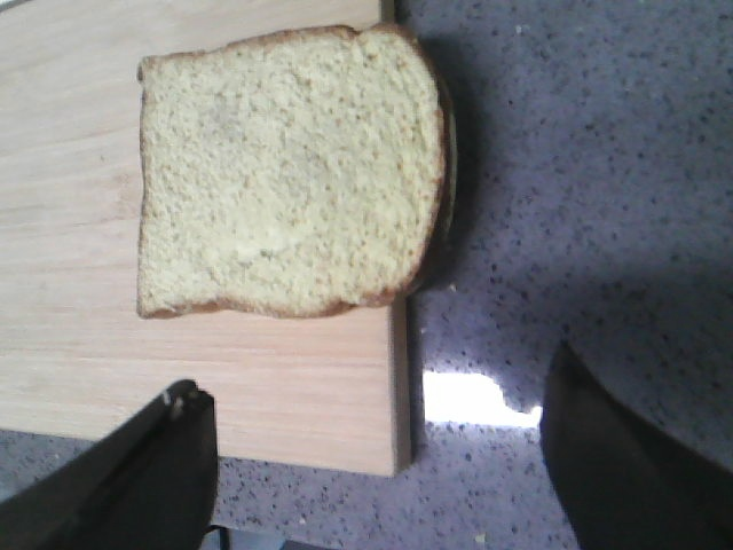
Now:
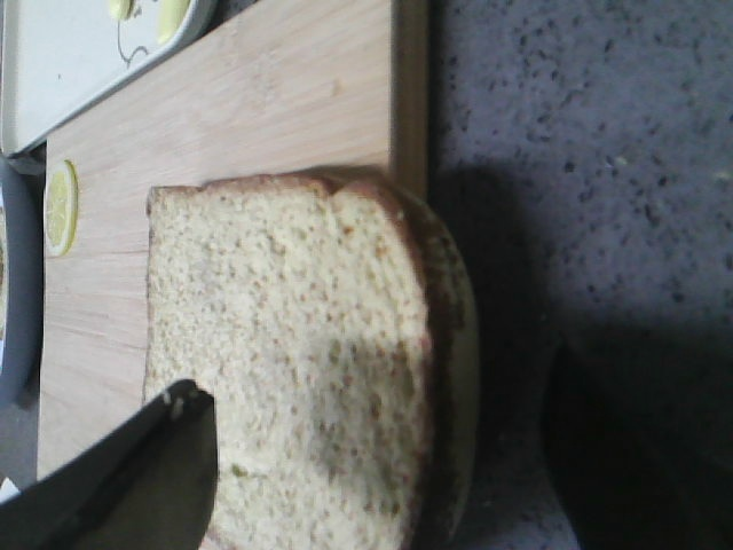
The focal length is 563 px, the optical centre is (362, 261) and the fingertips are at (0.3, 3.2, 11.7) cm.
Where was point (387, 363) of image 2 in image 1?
[408, 134]
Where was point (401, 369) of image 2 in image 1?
[419, 136]
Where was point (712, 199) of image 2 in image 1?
[575, 42]
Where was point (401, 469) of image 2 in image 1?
[422, 193]
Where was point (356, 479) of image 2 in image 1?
[387, 212]
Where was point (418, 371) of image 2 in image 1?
[433, 132]
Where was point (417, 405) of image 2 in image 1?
[433, 152]
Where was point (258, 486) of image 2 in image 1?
[295, 250]
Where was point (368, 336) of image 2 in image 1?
[391, 121]
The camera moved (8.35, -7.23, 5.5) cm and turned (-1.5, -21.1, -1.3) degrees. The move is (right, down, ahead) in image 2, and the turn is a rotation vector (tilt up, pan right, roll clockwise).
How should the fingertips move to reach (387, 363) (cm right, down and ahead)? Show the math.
Same point in image 1: (408, 134)
Lens distortion: small
Without the rotation = (408, 134) rotated by (1.5, 21.1, 1.3) degrees = (639, 107)
Parallax in y = 107 - 363 = -256 px
Pixels from centre = 107 - 261 = -154 px
Depth = (focal length · move down - pixels from centre · move ahead) / parallax = (563 · (-7.23) - (-154) · 5.5) / (-256) = (-4070.49 - (-847)) / (-256) = -3223.49 / (-256) = 12.6 cm
Right of the camera = (x - centre x) · depth / focal length = (387 - 362) · 12.6 / 563 = 0.6 cm
Down from the camera = (y - centre y) · depth / focal length = (363 - 261) · 12.6 / 563 = 2.3 cm
From the fingertips = (right, down, depth) - fingertips = (0.6, 2.3, 12.6) - (0.3, 3.2, 11.7) = (0.3, -0.9, 0.9) cm
Is that point where the fingertips would close? maybe
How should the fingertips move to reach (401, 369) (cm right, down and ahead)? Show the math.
Same point in image 1: (419, 136)
Lens distortion: small
Without the rotation = (419, 136) rotated by (1.5, 21.1, 1.3) degrees = (652, 109)
Parallax in y = 109 - 369 = -260 px
Pixels from centre = 109 - 261 = -152 px
Depth = (focal length · move down - pixels from centre · move ahead) / parallax = (563 · (-7.23) - (-152) · 5.5) / (-260) = (-4070.49 - (-836)) / (-260) = -3234.49 / (-260) = 12.4 cm
Right of the camera = (x - centre x) · depth / focal length = (401 - 362) · 12.4 / 563 = 0.9 cm
Down from the camera = (y - centre y) · depth / focal length = (369 - 261) · 12.4 / 563 = 2.4 cm
From the fingertips = (right, down, depth) - fingertips = (0.9, 2.4, 12.4) - (0.3, 3.2, 11.7) = (0.6, -0.8, 0.7) cm
Is that point where the fingertips would close? maybe
